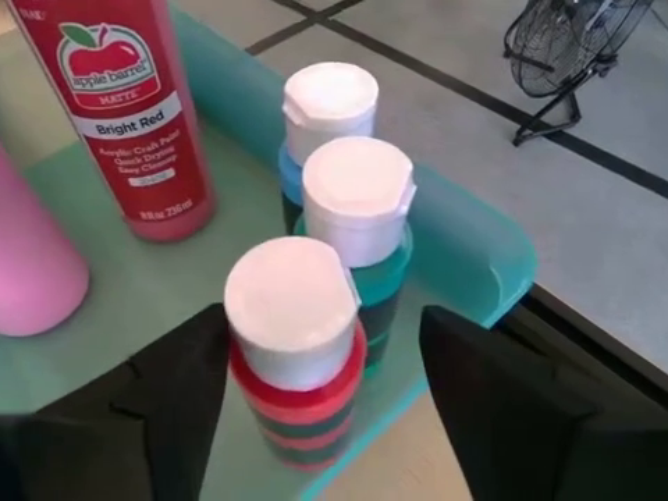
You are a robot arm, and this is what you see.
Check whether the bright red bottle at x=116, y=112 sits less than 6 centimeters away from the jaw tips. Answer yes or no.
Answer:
no
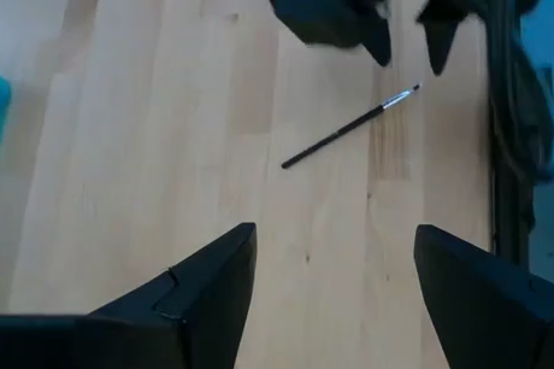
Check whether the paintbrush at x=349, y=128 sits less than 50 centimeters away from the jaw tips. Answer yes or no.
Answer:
yes
